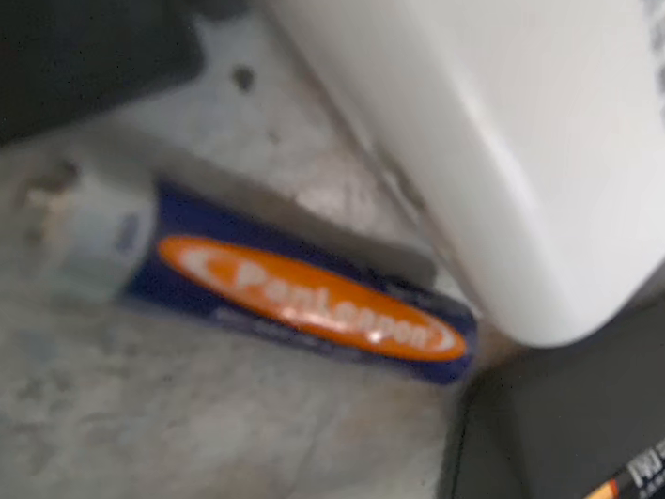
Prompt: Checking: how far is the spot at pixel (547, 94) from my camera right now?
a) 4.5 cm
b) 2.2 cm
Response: a

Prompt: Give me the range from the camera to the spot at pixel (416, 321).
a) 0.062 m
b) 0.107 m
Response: a

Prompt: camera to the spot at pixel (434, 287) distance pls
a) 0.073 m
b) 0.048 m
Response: a

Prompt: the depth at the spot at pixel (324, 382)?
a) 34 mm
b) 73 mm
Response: b

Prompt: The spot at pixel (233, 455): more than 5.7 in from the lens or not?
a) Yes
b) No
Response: b

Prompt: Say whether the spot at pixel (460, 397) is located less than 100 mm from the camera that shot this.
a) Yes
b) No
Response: a

